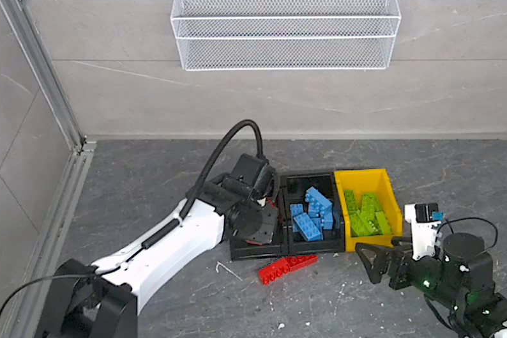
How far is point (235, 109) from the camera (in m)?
1.189
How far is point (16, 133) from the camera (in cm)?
100.6
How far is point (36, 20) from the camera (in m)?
1.013
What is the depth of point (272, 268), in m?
0.957
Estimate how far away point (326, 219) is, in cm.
103.3
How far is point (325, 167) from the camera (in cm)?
117.2
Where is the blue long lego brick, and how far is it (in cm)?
(313, 234), 99.7 cm
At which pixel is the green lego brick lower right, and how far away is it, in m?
(382, 225), 1.019 m
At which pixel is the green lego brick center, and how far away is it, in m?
(363, 223), 1.034 m
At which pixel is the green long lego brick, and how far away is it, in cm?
(368, 203), 105.1 cm
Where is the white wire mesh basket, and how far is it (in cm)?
(214, 32), 90.3 cm
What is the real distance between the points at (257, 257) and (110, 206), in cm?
38.4
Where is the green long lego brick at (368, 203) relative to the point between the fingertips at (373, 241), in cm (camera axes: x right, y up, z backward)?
2.9, 6.0, -19.6
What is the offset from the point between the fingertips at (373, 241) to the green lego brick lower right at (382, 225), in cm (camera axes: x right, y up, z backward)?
5.4, 1.4, -16.4
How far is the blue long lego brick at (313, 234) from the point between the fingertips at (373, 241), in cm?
17.4
